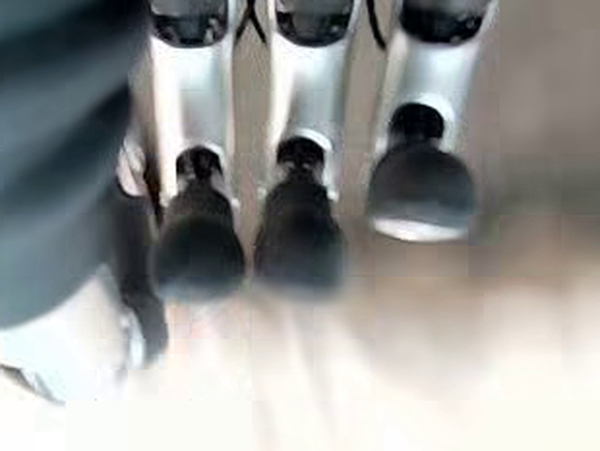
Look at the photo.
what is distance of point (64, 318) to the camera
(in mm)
113
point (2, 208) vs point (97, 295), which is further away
point (97, 295)
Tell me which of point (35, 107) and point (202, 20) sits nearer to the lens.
point (35, 107)
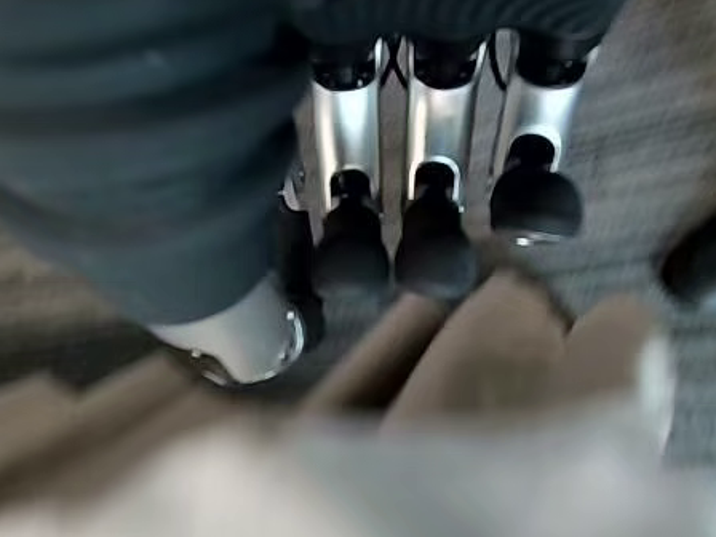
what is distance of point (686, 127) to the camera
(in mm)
450
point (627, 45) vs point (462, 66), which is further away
point (627, 45)
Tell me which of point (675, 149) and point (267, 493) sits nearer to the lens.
point (267, 493)
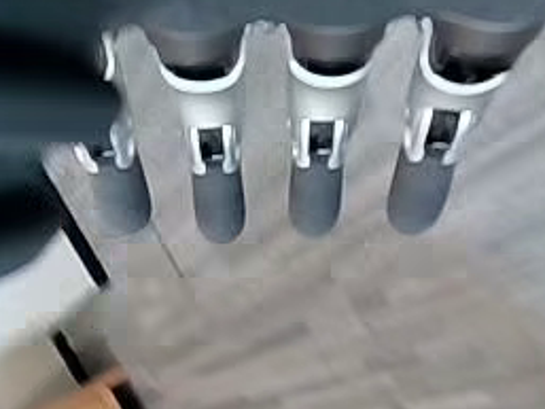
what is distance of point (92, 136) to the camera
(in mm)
84
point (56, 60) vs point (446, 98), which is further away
point (446, 98)
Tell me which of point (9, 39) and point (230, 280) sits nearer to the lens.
point (9, 39)
